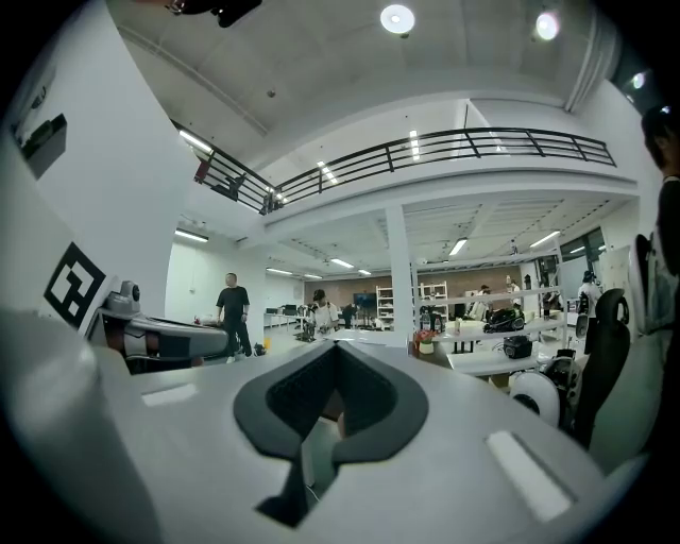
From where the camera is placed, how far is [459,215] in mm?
2347

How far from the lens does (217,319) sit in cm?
266.4

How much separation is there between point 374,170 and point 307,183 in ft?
4.270

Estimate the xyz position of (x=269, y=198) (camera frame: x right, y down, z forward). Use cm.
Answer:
(-149.2, -147.3, 312.0)

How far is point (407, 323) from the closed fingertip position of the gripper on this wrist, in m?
1.706

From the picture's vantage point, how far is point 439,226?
9.317ft

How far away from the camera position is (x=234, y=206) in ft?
7.784

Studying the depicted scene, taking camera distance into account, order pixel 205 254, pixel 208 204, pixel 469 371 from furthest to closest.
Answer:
pixel 205 254, pixel 208 204, pixel 469 371

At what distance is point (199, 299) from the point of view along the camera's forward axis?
2597 mm

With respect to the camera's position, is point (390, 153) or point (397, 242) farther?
point (390, 153)

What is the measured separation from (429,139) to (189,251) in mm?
4736

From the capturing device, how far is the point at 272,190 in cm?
321.2

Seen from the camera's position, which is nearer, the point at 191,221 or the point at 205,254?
the point at 191,221

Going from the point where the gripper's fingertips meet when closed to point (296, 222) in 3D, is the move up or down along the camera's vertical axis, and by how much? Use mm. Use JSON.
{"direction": "up", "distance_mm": 779}

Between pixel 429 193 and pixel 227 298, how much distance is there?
11.999ft

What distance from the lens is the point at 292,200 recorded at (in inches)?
119.26

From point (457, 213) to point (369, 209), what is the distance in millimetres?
1647

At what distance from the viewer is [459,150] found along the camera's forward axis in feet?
5.548

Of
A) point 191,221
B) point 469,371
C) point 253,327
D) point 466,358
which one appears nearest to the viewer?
point 469,371

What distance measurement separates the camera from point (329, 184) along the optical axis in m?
2.627

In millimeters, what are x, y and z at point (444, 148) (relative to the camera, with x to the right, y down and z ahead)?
(1572, -1780, 1822)

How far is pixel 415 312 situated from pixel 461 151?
2.352m

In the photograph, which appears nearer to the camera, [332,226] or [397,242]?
[397,242]

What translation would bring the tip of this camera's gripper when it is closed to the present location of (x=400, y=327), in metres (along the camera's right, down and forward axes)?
(0.648, 0.589, 1.478)

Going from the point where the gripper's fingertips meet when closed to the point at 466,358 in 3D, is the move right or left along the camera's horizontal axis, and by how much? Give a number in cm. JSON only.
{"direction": "right", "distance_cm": 162.9}

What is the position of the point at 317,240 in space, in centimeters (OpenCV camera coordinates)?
(-51.5, -61.7, 367.3)

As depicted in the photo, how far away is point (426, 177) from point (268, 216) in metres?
2.620
